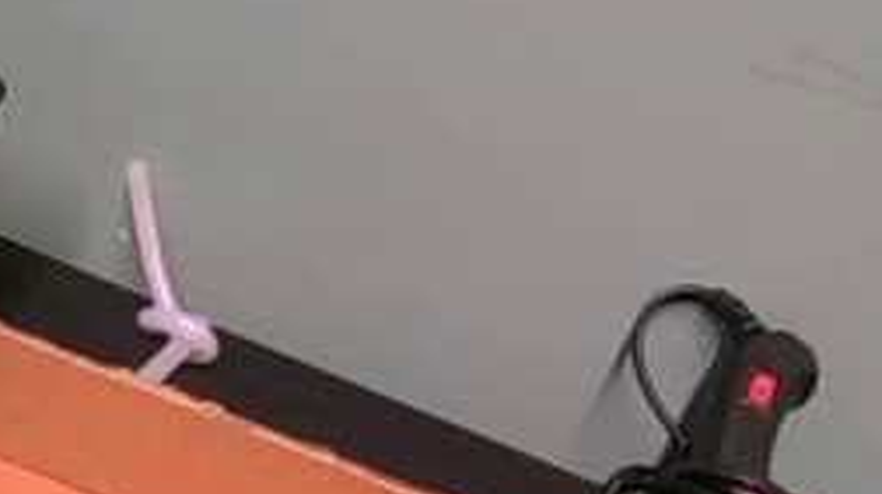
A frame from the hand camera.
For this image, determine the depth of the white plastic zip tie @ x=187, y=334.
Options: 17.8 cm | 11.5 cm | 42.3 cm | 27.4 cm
42.3 cm
